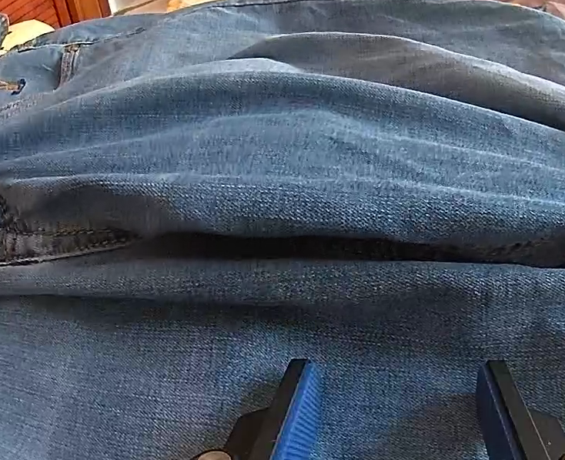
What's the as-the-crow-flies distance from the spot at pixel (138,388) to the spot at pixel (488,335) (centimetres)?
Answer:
9.2
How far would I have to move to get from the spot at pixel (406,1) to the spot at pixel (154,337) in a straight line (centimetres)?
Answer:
19.5
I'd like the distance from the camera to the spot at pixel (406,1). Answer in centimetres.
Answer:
21.6
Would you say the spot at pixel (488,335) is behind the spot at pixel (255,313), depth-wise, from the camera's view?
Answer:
nope
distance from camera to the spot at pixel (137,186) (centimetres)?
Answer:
13.6
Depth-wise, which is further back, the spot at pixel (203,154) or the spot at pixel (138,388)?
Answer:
spot at pixel (203,154)
